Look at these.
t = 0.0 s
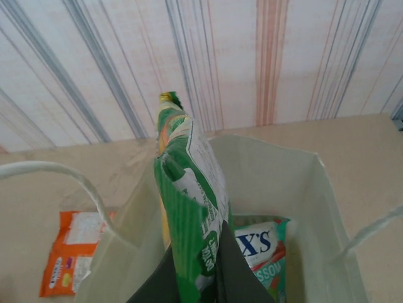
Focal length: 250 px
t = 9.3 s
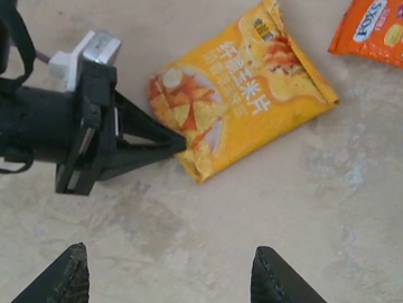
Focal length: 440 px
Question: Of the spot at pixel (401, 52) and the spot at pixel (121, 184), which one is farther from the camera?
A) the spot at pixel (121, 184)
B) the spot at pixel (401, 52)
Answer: A

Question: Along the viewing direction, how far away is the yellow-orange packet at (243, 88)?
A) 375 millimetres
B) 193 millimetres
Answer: A

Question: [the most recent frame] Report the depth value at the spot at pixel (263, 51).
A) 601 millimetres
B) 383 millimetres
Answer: B

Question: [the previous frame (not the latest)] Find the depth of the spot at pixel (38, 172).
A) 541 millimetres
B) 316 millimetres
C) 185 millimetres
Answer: A

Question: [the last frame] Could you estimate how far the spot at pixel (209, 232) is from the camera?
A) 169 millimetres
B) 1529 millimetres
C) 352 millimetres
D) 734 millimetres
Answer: C

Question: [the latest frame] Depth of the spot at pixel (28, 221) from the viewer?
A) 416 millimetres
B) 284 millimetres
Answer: A

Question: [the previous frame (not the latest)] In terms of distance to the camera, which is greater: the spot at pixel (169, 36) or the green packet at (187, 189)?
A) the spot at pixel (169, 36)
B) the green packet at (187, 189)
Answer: A

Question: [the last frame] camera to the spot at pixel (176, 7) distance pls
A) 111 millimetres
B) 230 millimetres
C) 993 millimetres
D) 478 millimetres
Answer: D

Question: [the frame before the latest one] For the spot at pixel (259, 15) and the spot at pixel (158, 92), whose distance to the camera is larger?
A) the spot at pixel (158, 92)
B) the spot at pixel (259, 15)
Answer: A

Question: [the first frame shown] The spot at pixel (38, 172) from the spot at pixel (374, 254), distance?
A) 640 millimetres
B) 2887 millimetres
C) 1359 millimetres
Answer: A

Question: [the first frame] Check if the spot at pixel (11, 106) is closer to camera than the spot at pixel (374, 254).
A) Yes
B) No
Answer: B

